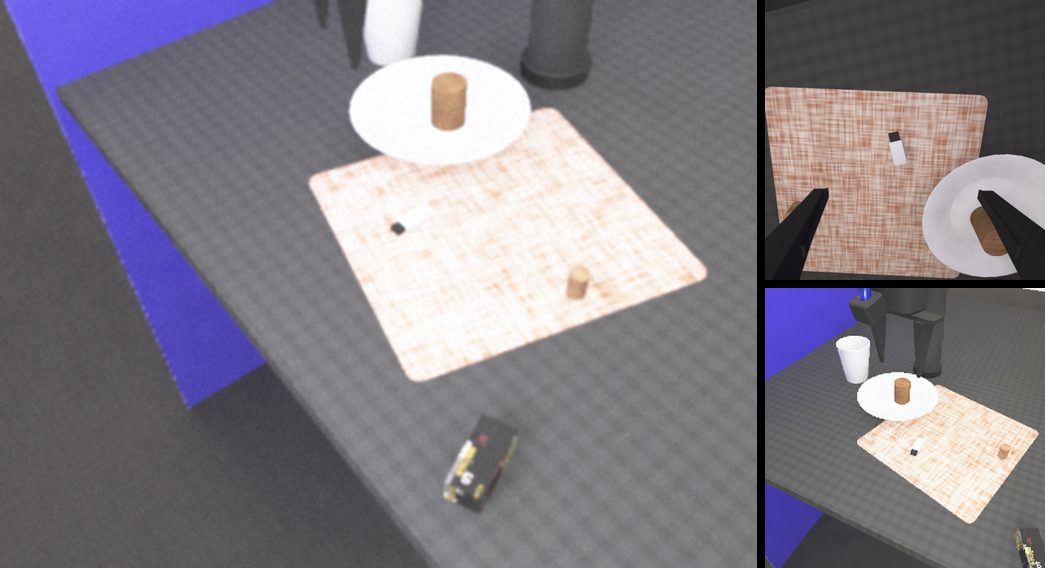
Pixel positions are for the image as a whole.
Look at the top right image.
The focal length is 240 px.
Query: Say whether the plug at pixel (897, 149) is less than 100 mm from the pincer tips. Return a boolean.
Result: false
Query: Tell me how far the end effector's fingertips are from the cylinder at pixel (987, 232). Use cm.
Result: about 26.4 cm
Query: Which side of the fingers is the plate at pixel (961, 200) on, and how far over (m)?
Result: 0.108 m right
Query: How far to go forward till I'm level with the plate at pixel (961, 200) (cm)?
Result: about 21.6 cm
